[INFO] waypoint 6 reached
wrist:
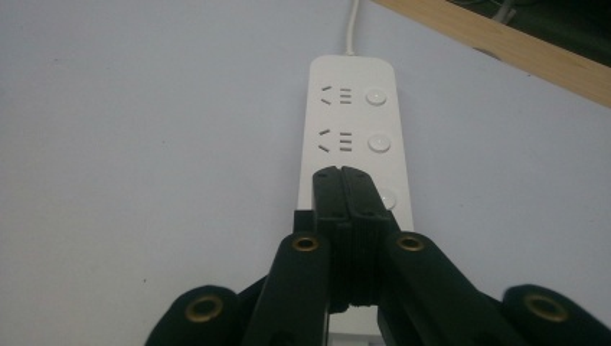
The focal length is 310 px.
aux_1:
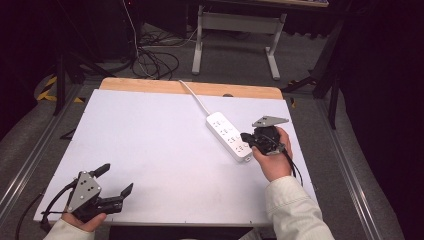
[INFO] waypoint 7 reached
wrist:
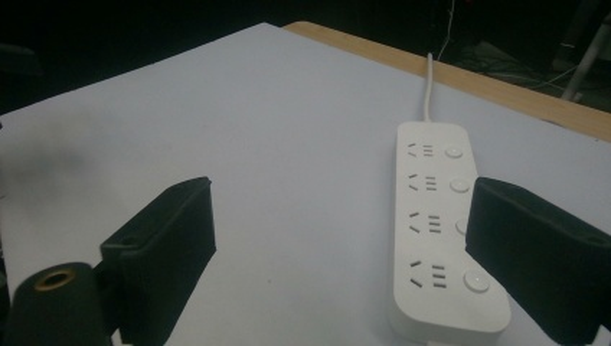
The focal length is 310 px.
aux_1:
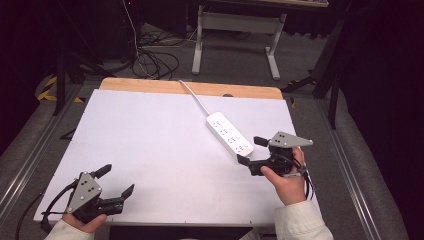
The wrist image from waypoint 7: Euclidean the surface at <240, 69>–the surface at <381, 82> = 0.229 m
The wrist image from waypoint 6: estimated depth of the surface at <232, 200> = 0.218 m
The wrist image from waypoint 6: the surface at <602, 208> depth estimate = 0.222 m
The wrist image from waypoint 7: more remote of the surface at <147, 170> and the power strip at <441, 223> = The surface at <147, 170>
